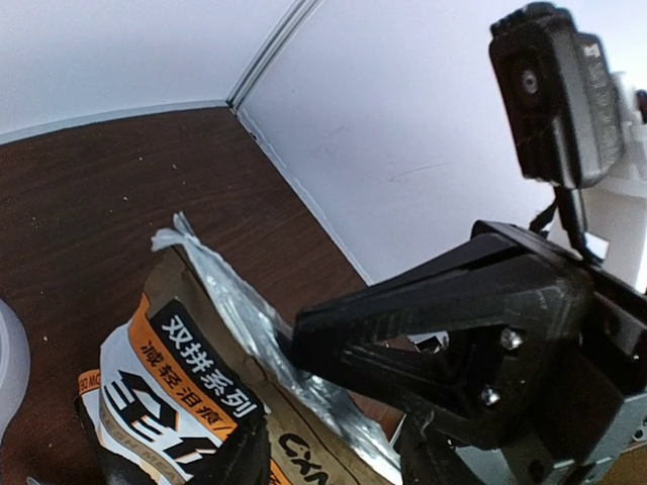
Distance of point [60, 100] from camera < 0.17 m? No
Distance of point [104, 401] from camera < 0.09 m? No
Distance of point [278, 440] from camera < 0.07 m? No
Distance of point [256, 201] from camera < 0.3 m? No
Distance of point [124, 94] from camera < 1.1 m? Yes
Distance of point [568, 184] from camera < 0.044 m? No
